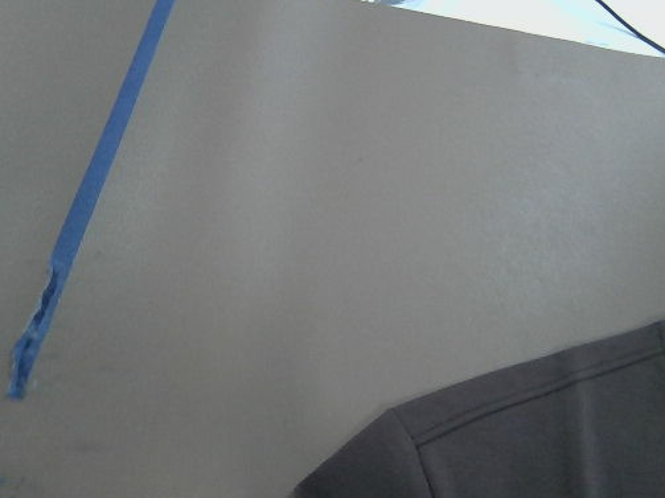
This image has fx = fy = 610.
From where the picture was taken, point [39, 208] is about 11.1 inches away.
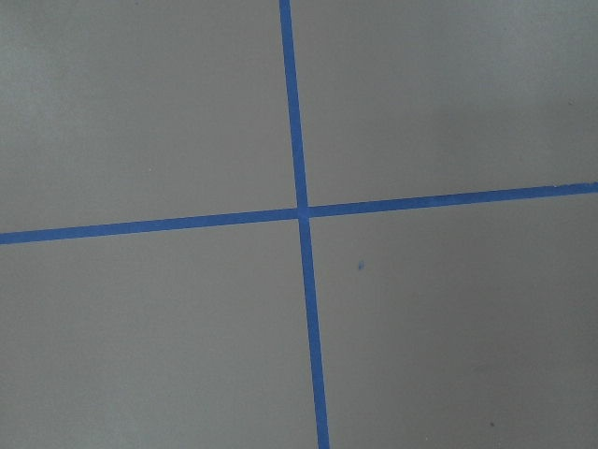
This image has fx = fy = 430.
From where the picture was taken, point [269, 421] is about 15.4 inches away.
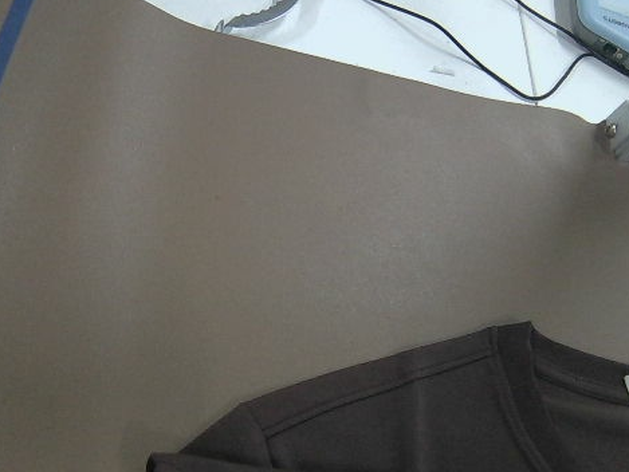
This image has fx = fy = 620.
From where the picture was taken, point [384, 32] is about 23.2 inches away.
